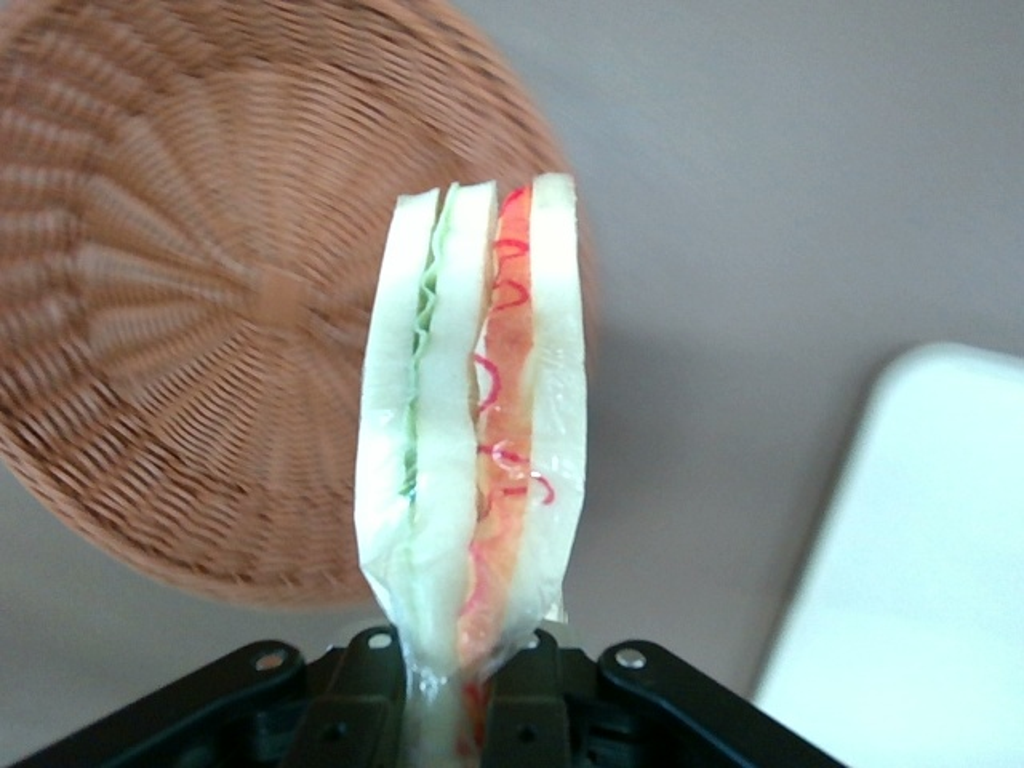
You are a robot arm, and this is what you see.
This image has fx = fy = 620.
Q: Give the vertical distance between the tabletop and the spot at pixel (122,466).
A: 26 mm
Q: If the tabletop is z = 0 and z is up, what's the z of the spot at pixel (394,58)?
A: 25 mm
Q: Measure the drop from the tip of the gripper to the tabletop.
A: 173 mm
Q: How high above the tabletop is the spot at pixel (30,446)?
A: 46 mm
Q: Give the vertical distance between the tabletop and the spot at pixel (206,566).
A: 48 mm
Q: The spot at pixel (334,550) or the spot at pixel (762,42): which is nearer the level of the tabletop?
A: the spot at pixel (762,42)
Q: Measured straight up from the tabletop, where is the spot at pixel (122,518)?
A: 43 mm
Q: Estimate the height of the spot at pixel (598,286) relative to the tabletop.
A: 0 mm
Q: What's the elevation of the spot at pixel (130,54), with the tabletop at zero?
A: 18 mm
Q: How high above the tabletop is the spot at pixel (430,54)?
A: 37 mm
